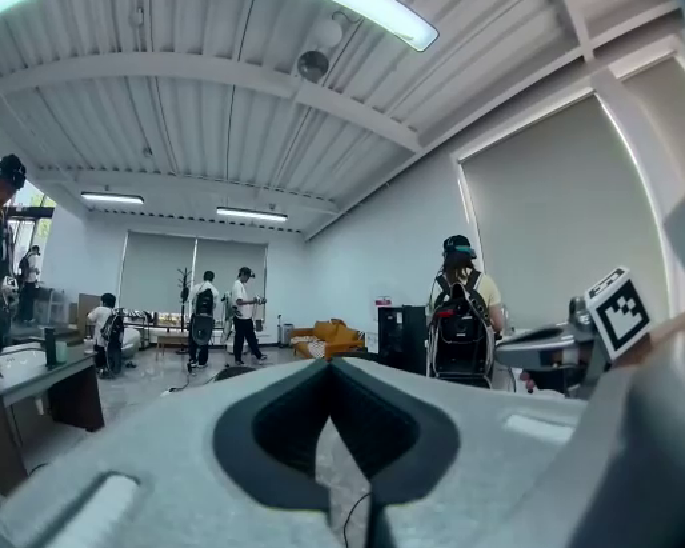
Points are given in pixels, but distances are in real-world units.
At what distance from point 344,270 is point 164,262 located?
3860mm

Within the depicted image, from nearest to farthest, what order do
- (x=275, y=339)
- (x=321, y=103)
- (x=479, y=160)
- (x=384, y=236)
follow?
(x=321, y=103)
(x=479, y=160)
(x=384, y=236)
(x=275, y=339)

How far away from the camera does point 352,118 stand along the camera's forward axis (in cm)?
151.6

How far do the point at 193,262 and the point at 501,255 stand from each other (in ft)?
16.96

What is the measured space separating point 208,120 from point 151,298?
12.656 ft

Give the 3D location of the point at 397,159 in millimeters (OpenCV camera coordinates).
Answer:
(713, -1436, 2284)

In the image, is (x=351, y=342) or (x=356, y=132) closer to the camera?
(x=356, y=132)

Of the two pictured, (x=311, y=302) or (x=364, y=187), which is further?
(x=311, y=302)

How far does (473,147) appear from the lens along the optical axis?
1.69m

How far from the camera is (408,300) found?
239.9 centimetres

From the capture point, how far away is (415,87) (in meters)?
1.32

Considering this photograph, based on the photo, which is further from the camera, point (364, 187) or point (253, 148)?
point (364, 187)

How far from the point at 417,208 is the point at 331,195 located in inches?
63.88

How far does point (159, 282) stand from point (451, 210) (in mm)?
5303

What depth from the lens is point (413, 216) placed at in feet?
7.78

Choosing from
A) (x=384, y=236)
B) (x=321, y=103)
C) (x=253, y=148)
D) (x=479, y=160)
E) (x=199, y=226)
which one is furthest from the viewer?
(x=199, y=226)

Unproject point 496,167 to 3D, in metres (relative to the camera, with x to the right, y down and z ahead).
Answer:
(1.521, -1.013, 1.560)

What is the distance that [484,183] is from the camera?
5.547ft

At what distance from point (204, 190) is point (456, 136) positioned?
3417mm

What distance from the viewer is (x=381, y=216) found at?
9.427 ft

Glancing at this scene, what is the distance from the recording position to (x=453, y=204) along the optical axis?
6.190 ft

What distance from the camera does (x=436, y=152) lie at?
2.01 metres

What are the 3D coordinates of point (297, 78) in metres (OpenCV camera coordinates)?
(-0.343, -1.588, 1.193)
